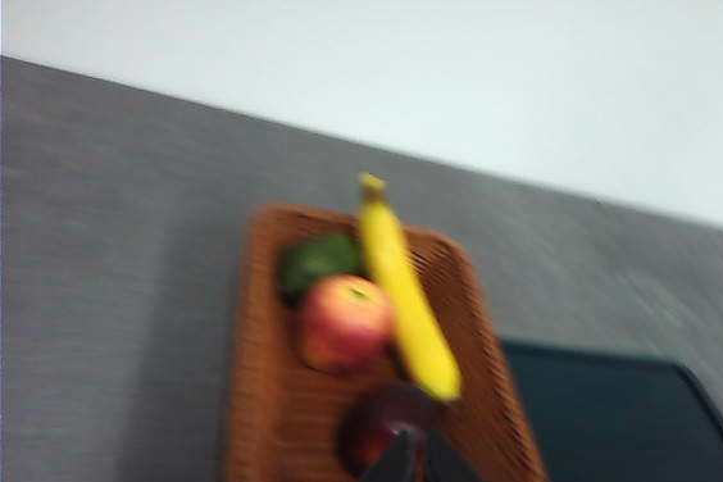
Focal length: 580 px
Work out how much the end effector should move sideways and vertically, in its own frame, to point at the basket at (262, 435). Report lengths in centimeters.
9.6 centimeters to the left, 12.4 centimeters down.

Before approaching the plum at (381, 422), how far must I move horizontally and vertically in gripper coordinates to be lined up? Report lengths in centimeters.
2.4 centimeters to the left, 11.7 centimeters down.

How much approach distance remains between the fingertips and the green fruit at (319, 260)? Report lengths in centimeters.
33.4 centimeters.

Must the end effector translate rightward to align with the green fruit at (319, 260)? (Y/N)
N.

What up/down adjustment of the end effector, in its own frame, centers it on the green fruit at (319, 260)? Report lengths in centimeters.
5.4 centimeters down.

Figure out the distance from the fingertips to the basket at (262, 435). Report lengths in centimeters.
25.1 centimeters.

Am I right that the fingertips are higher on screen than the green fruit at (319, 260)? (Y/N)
N.

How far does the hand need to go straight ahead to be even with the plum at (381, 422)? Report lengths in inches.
7.9 inches.

